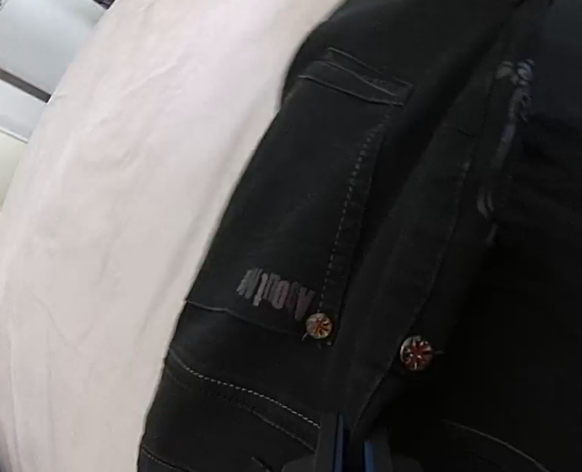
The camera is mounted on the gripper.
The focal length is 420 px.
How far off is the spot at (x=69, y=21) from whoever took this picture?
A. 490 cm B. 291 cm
B.
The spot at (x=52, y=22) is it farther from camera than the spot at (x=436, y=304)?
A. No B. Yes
B.
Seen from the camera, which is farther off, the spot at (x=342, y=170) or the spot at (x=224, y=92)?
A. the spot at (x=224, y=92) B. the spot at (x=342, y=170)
A.
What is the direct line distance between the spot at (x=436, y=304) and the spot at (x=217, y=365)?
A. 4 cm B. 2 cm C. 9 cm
C.
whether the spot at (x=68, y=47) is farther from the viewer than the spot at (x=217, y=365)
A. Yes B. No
A.
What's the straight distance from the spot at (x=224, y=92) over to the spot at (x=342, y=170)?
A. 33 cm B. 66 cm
A.
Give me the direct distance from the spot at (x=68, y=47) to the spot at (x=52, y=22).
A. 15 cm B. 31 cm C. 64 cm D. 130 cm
B.
